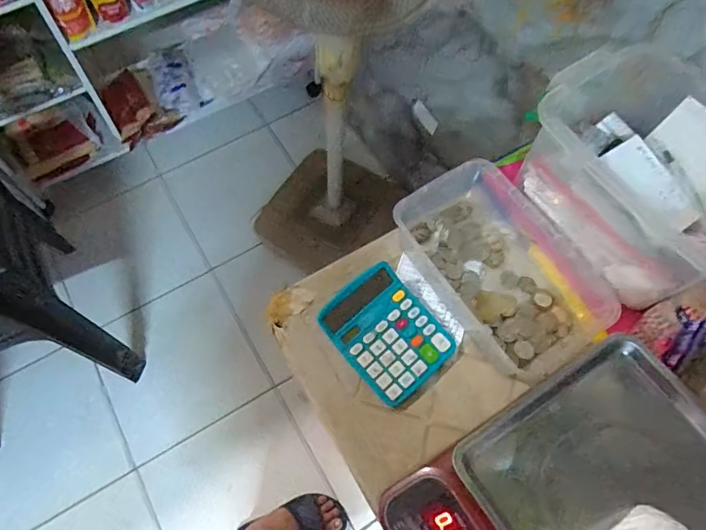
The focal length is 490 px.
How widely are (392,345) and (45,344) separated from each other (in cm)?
108.9

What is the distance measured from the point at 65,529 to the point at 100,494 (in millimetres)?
106

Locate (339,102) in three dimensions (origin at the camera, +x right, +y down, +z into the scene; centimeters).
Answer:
(-3.0, -34.7, 104.2)

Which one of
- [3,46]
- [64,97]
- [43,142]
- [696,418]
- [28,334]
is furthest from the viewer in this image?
[43,142]

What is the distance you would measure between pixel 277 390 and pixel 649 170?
96.3 centimetres

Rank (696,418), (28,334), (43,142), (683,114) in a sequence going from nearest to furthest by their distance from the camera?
(696,418)
(683,114)
(28,334)
(43,142)

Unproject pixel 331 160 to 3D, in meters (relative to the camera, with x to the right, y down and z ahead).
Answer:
(-0.058, -0.268, 1.252)

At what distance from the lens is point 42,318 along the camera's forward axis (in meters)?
0.99

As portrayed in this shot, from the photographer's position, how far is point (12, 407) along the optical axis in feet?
3.89

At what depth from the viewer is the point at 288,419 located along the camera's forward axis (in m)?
1.24

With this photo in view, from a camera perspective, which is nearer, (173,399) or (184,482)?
(184,482)

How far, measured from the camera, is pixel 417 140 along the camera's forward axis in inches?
50.87

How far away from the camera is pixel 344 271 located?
0.66 meters

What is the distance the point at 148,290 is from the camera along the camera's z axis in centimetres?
138.4

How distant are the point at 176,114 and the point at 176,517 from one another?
3.594 ft

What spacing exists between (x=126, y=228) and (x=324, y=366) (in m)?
1.09

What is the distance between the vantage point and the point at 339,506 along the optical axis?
1.16m

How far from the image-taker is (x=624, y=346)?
0.52m

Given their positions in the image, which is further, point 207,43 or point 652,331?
point 207,43

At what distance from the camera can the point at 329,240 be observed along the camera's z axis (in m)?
1.48

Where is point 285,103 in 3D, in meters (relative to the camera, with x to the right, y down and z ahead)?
(-0.221, -0.520, 1.565)

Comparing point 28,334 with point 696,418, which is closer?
point 696,418

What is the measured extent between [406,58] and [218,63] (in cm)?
59.3
